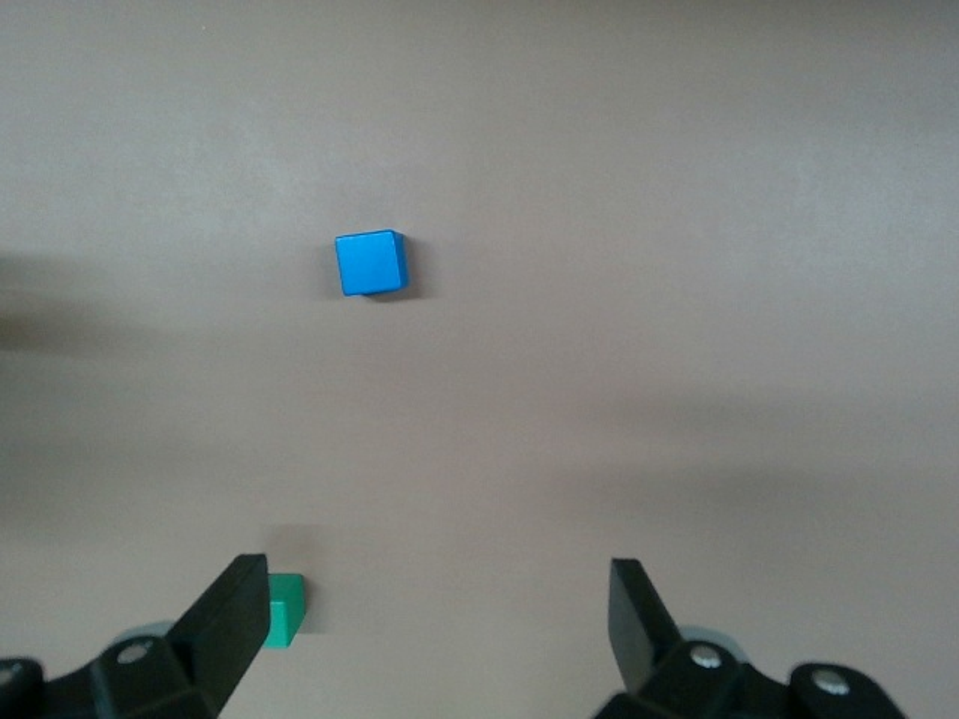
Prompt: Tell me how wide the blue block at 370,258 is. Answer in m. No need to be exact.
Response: approx. 0.05 metres

